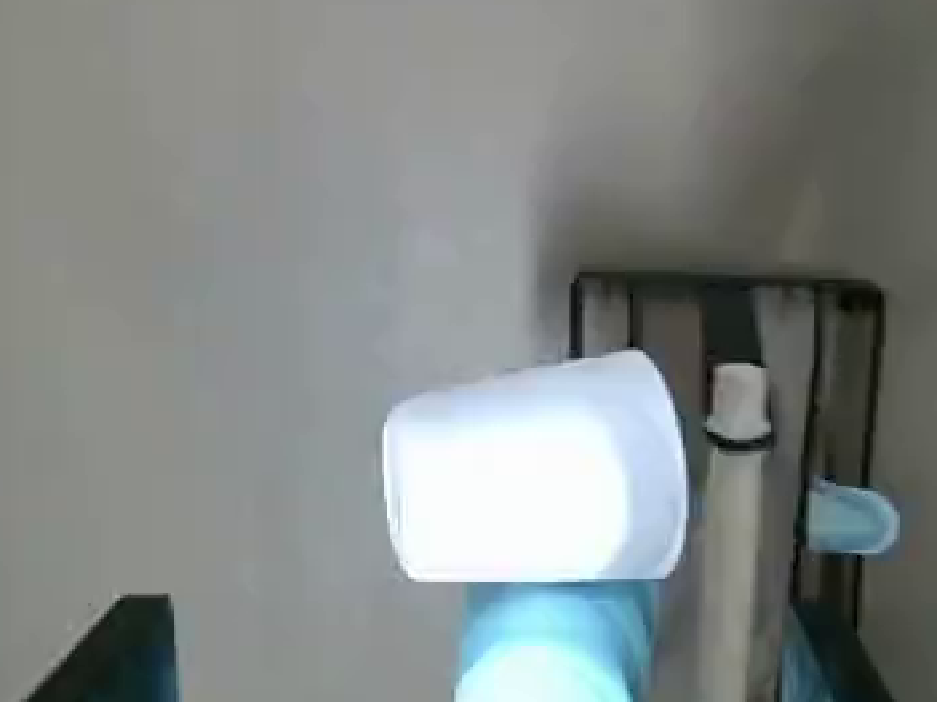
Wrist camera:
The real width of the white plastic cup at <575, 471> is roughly 9.0 cm.
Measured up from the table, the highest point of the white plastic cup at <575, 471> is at 16.5 cm.
